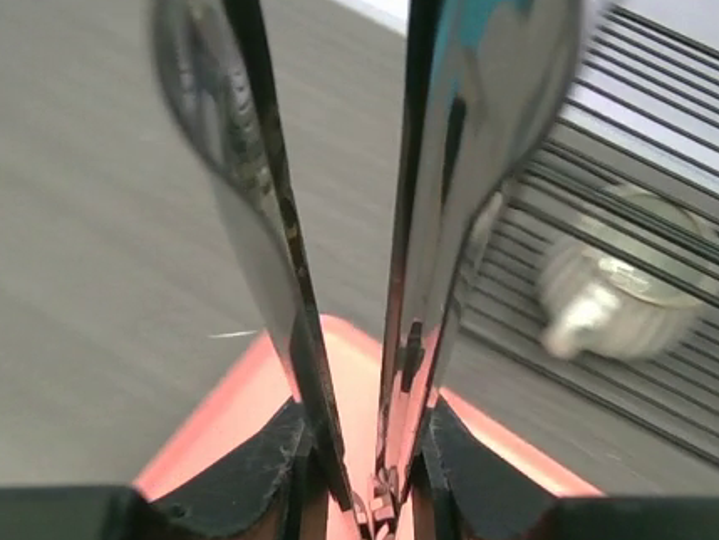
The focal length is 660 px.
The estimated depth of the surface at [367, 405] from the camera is 0.399 m.
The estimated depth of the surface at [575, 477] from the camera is 0.384 m.
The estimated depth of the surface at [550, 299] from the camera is 0.402 m.
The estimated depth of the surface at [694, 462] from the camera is 0.406 m.
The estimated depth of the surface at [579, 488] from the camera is 0.382 m.
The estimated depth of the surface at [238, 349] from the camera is 0.412 m.
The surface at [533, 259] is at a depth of 0.477 m.
